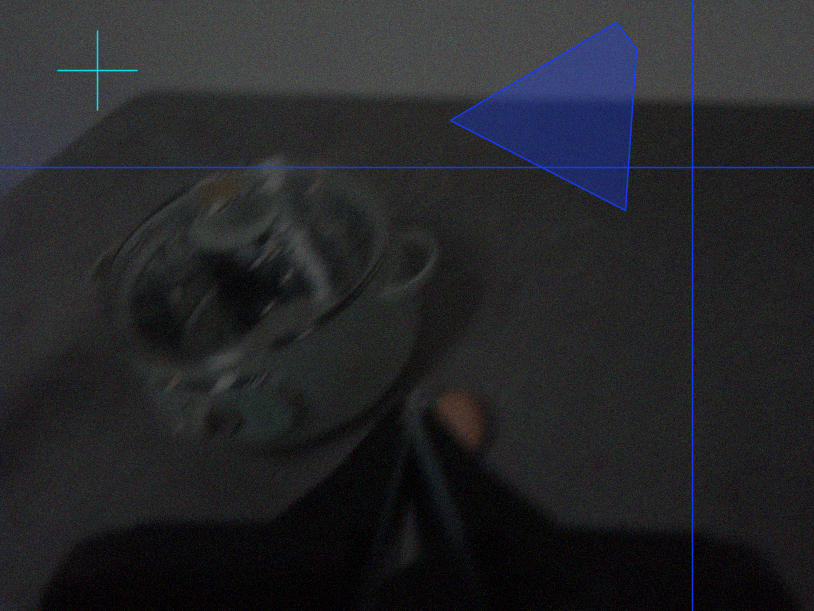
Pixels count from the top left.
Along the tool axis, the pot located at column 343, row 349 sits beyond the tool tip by 263 mm.
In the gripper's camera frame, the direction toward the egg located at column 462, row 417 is down.
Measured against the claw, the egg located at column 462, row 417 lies right.
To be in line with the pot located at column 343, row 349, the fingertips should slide 53 mm to the left.
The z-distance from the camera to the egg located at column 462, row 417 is 438 mm.
